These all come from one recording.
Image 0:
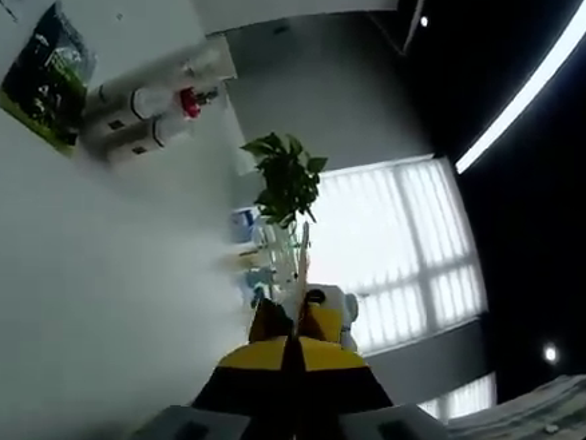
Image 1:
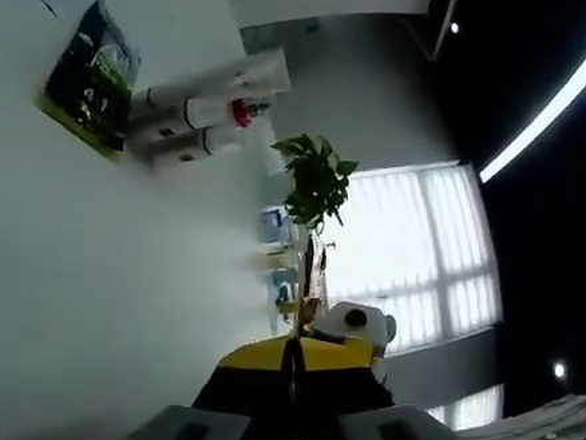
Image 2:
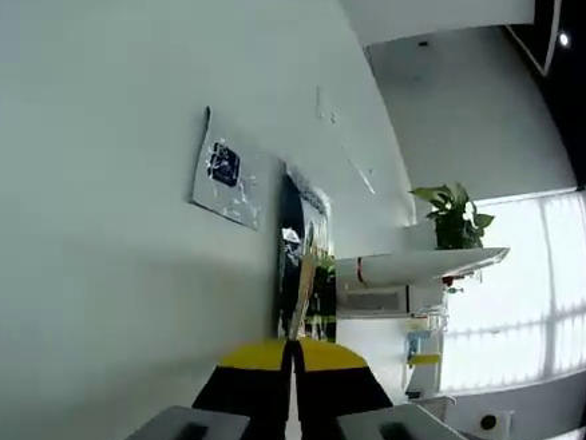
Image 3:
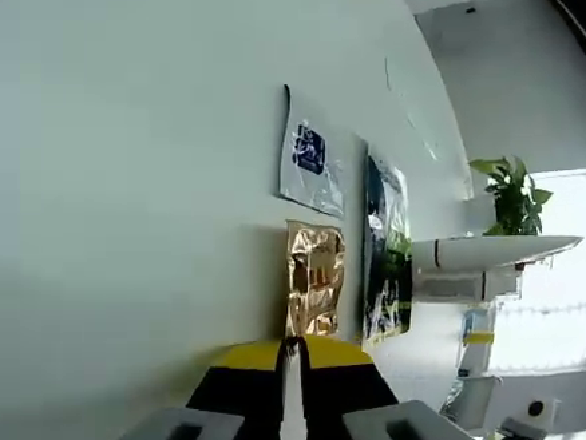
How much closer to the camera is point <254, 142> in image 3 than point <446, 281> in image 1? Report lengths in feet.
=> 7.1 feet
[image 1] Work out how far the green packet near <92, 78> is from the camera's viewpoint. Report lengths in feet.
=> Approx. 0.6 feet
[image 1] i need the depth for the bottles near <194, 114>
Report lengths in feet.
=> Approx. 0.8 feet
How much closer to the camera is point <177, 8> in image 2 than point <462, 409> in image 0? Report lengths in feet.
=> 6.1 feet
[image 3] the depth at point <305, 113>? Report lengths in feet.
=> Approx. 0.5 feet
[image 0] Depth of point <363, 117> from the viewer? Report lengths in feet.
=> Approx. 8.9 feet
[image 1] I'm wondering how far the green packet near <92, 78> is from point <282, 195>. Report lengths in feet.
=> Approx. 3.0 feet
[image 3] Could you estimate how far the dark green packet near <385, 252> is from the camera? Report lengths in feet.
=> Approx. 0.7 feet
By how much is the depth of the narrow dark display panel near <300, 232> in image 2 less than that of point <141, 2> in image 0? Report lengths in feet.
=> 0.5 feet
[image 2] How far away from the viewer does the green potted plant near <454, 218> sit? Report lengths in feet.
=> Approx. 3.1 feet
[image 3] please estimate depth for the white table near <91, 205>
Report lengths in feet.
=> Approx. 0.2 feet
